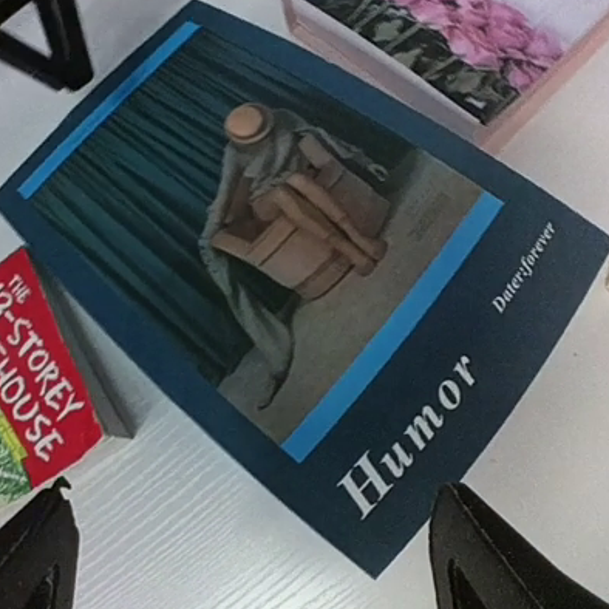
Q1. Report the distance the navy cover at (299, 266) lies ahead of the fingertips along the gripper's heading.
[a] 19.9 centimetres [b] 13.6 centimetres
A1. b

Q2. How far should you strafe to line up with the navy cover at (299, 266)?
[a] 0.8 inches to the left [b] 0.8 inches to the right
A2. b

